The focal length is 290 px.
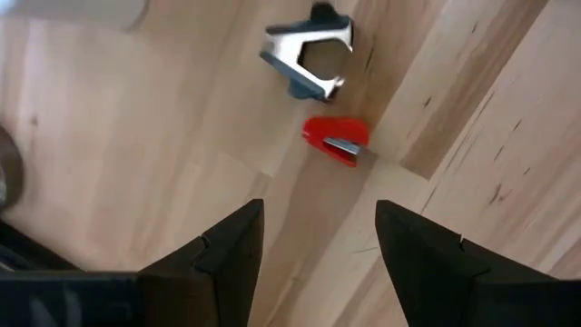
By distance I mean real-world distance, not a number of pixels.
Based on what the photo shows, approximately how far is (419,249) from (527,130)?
141 mm

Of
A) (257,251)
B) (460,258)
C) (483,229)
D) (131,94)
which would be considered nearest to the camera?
(460,258)

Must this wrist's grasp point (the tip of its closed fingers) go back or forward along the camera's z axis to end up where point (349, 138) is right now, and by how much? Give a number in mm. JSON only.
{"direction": "forward", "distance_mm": 62}

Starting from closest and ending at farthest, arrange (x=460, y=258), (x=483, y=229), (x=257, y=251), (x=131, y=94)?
(x=460, y=258) → (x=257, y=251) → (x=483, y=229) → (x=131, y=94)

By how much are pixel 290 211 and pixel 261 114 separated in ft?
0.228

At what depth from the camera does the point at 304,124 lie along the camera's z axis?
0.583 feet

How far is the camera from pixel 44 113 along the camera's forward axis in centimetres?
23.6

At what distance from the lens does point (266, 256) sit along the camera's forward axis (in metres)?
0.221

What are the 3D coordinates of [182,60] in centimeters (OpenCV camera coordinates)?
(-7.6, -7.2, 20.0)

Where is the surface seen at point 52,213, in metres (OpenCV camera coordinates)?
(-0.214, 0.042, 0.259)

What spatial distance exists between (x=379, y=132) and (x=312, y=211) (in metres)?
0.070

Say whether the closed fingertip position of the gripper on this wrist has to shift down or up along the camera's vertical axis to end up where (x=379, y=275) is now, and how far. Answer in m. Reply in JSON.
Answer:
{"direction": "down", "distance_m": 0.057}

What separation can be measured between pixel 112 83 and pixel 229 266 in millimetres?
208

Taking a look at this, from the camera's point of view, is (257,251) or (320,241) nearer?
(257,251)

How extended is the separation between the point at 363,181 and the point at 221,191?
10.1 centimetres

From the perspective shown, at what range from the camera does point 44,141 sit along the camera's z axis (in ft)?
0.795

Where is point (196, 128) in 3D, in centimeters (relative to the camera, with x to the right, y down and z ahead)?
(-6.8, -2.7, 20.9)

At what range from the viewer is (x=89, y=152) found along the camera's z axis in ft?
0.769

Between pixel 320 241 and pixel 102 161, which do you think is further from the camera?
pixel 102 161

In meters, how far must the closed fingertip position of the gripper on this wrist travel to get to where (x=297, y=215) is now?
0.099

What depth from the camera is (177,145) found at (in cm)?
21.6

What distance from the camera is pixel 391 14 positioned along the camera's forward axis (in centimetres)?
16.6

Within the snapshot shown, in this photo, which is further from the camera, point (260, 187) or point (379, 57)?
point (260, 187)

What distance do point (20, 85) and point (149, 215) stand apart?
0.484ft

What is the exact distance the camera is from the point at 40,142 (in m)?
0.243

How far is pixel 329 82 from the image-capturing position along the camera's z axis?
161 millimetres

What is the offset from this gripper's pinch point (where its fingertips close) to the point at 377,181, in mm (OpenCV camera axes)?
(44, -9, 80)
